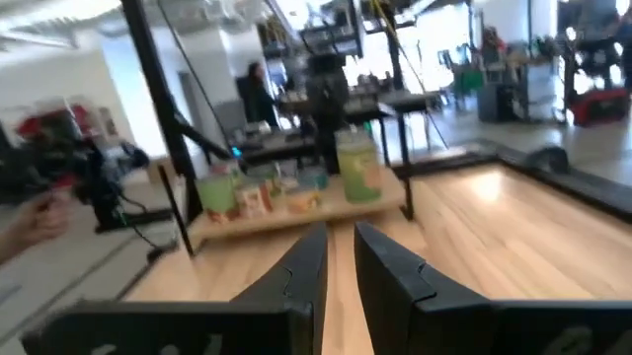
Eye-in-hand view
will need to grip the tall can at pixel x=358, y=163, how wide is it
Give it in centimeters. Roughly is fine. about 7 cm
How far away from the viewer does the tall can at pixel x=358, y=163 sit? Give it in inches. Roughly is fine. about 21 in
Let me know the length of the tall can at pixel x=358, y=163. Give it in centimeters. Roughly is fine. about 13 cm
